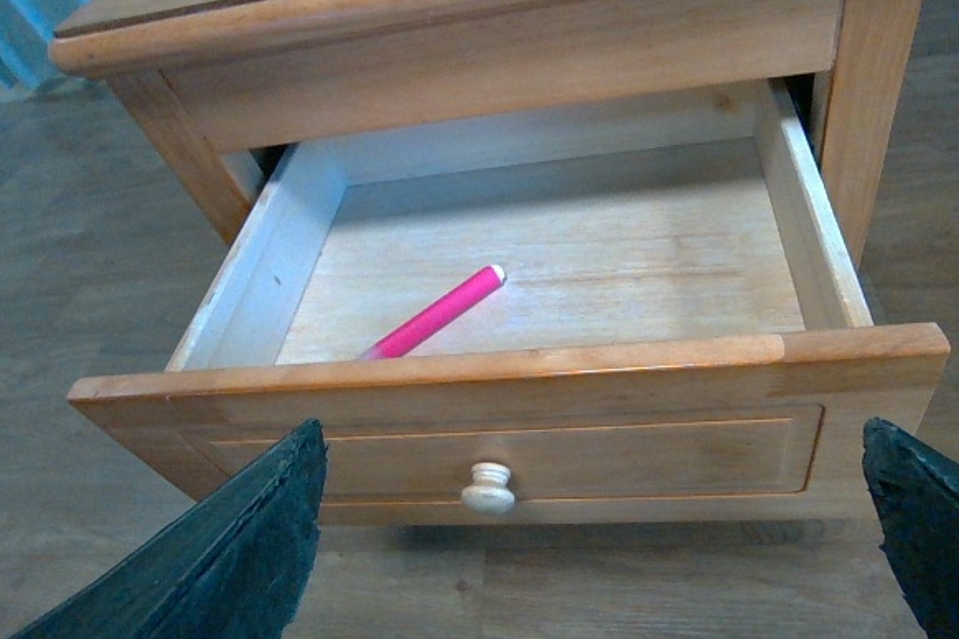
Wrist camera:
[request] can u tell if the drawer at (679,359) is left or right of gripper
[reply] right
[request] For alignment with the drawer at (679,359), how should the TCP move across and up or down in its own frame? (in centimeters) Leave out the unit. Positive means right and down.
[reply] [4.8, 7.5]
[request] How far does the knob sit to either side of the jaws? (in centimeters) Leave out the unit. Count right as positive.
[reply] -2.8
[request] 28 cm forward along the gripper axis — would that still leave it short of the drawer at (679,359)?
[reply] No
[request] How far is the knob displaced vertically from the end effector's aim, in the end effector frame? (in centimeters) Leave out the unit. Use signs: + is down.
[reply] 15.9
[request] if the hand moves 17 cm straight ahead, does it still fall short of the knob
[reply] No
